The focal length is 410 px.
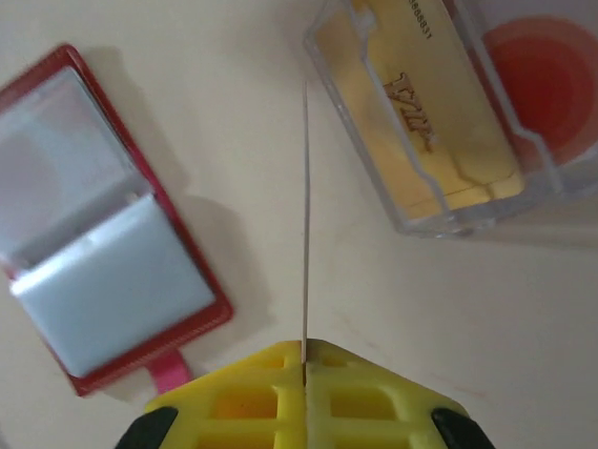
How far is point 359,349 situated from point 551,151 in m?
0.126

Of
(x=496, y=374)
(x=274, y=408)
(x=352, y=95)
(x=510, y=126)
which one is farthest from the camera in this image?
(x=496, y=374)

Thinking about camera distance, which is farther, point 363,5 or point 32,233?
point 32,233

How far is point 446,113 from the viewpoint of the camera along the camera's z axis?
5.86 inches

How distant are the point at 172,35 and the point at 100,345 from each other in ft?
0.530

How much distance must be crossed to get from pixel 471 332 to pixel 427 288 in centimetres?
3.1

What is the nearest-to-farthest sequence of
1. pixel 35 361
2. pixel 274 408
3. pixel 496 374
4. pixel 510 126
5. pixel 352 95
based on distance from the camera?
pixel 274 408
pixel 510 126
pixel 352 95
pixel 496 374
pixel 35 361

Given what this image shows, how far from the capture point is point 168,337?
21.3cm

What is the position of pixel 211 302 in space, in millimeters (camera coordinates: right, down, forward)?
(-43, 39, 207)

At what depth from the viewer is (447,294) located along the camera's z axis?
0.200 m

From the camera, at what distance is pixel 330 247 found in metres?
0.203

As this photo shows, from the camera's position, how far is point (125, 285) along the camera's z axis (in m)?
0.209

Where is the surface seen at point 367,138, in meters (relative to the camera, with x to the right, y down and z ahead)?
(0.031, -0.039, 0.186)

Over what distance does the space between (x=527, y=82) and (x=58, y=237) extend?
21.9 centimetres

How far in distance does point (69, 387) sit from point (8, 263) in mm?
78

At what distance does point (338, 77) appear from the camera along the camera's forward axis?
0.599 feet

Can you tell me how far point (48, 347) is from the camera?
223mm

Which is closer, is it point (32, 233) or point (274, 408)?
point (274, 408)

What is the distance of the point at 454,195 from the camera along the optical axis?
0.533ft

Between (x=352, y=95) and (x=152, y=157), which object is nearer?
(x=352, y=95)

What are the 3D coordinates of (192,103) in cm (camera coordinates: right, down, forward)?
(-5.1, -5.8, 19.8)

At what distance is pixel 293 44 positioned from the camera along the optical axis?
0.188 meters

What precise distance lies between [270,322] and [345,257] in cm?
5.2
